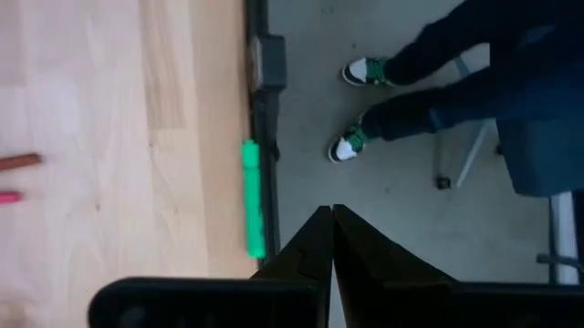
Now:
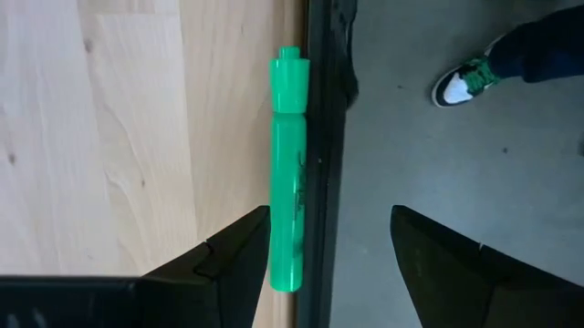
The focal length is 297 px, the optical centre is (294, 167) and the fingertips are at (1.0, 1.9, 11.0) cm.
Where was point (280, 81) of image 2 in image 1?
[246, 153]
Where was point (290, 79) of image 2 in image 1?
[251, 152]
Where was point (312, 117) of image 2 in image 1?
[261, 168]
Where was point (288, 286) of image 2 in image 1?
[258, 251]
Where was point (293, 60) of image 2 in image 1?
[251, 144]
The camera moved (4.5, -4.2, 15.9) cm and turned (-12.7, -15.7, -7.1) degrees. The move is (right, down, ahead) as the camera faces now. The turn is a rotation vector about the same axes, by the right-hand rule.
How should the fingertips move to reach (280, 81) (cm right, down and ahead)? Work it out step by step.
Same point in image 1: (246, 153)
Lens distortion: small
Corrected for the turn = (246, 153) rotated by (12.7, 15.7, 7.1) degrees = (334, 84)
Parallax in x = 334 - 280 = 54 px
Pixels from centre = 334 - 294 = 40 px
Depth = (focal length · move right - pixels from centre · move ahead) / parallax = (297 · 4.5 - 40 · 15.9) / 54 = (1336.5 - 636) / 54 = 700.5 / 54 = 13.0 cm
Right of the camera = (x - centre x) · depth / focal length = (280 - 294) · 13.0 / 297 = -0.6 cm
Down from the camera = (y - centre y) · depth / focal length = (81 - 167) · 13.0 / 297 = -3.8 cm
Offset = (right, down, depth) - fingertips = (-0.6, -3.8, 13.0) - (1.0, 1.9, 11.0) = (-1.6, -5.7, 2.0) cm
Would closing now pinch that exact spot? no
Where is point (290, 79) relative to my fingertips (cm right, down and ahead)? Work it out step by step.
Same point in image 1: (251, 152)
Lens distortion: small
Corrected for the turn = (251, 152) rotated by (12.7, 15.7, 7.1) degrees = (339, 84)
Parallax in x = 339 - 290 = 49 px
Pixels from centre = 339 - 294 = 45 px
Depth = (focal length · move right - pixels from centre · move ahead) / parallax = (297 · 4.5 - 45 · 15.9) / 49 = (1336.5 - 715.5) / 49 = 621 / 49 = 12.7 cm
Right of the camera = (x - centre x) · depth / focal length = (290 - 294) · 12.7 / 297 = -0.2 cm
Down from the camera = (y - centre y) · depth / focal length = (79 - 167) · 12.7 / 297 = -3.8 cm
Offset = (right, down, depth) - fingertips = (-0.2, -3.8, 12.7) - (1.0, 1.9, 11.0) = (-1.2, -5.7, 1.7) cm
Would closing now pinch that exact spot? no
